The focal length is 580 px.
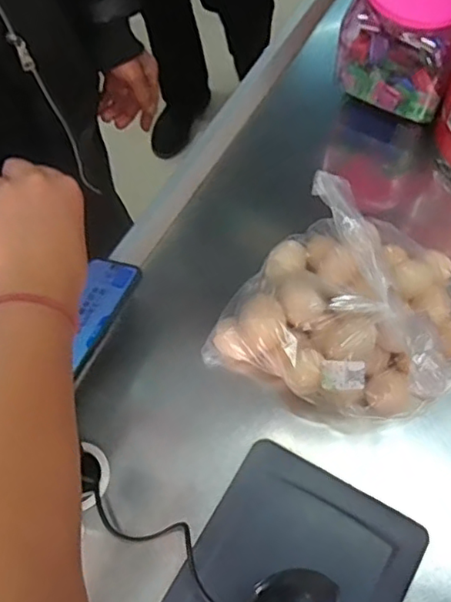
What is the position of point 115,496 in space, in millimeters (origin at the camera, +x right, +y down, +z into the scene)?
(-109, 195, 571)

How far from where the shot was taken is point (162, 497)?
1.851 ft

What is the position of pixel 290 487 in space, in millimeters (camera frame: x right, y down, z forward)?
(65, 188, 559)

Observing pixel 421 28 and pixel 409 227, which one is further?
pixel 409 227

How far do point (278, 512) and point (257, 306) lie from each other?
0.676 ft

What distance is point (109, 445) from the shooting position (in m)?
0.60

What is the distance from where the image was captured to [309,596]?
408 mm

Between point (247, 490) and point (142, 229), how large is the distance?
317 mm

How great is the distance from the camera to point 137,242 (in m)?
0.68

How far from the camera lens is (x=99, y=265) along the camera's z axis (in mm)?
636

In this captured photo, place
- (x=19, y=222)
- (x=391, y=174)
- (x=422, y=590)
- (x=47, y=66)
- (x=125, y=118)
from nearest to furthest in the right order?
(x=19, y=222) < (x=422, y=590) < (x=47, y=66) < (x=391, y=174) < (x=125, y=118)

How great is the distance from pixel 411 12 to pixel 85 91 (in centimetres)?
42.7

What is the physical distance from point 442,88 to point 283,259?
0.28 meters

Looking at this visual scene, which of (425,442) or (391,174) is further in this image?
(391,174)

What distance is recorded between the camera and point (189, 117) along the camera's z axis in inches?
71.20

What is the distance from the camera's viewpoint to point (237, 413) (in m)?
0.62

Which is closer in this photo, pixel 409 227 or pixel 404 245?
pixel 404 245

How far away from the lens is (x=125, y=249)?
68.0cm

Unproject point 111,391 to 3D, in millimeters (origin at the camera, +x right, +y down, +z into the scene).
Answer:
(-120, 98, 624)

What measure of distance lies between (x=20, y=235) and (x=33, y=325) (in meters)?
0.08

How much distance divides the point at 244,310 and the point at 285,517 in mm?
211

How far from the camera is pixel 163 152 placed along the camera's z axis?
5.951ft

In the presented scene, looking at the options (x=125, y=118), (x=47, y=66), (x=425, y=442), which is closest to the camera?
(x=425, y=442)
